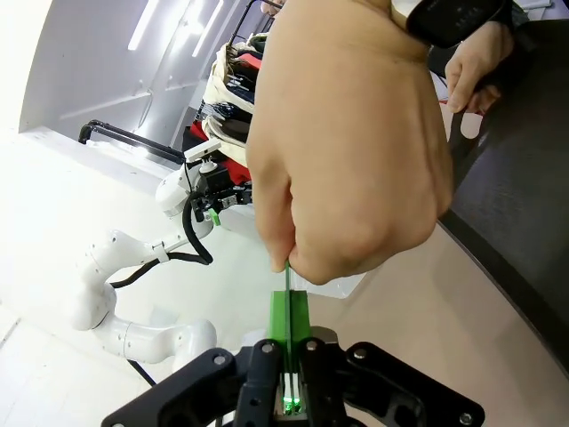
> Find the distance between the surface at (76, 340) and the camera.
7.6 ft
> distance from camera to the surface at (168, 68)?
12.4 ft
> So which is further, the surface at (235, 223) or the surface at (515, 189)?
the surface at (235, 223)
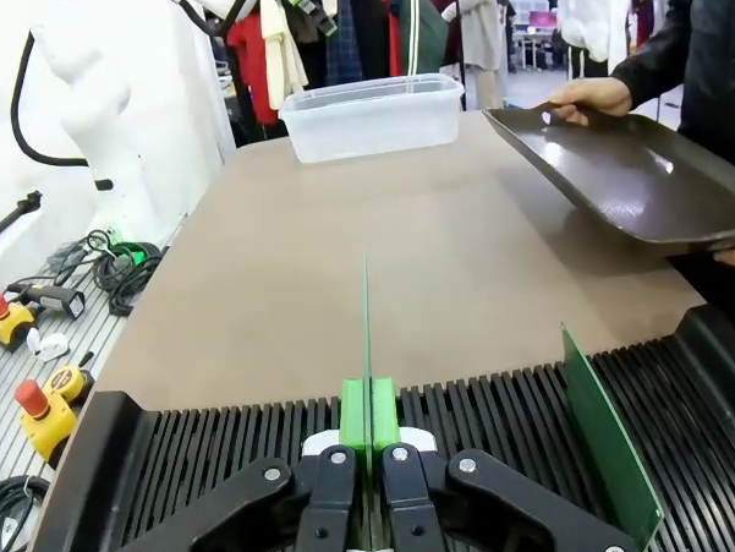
> Find the distance between the surface at (124, 321) and the camera.
2.2 ft
> distance from camera to the surface at (17, 56)?
4.6 ft
> So which is further, the surface at (275, 9) or the surface at (579, 132)?
the surface at (275, 9)
